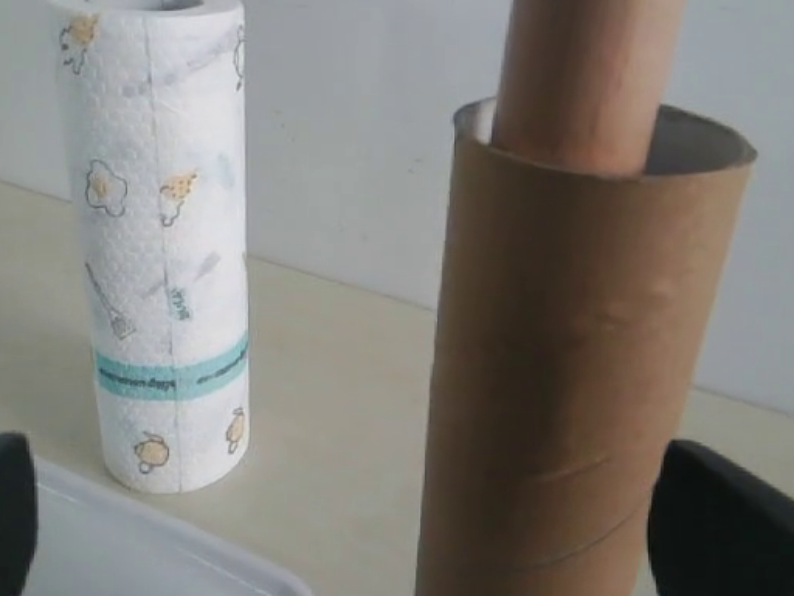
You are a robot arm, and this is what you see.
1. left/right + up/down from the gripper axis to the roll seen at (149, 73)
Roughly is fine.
left 8 centimetres / up 4 centimetres
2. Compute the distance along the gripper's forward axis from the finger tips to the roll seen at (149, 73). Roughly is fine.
22 centimetres
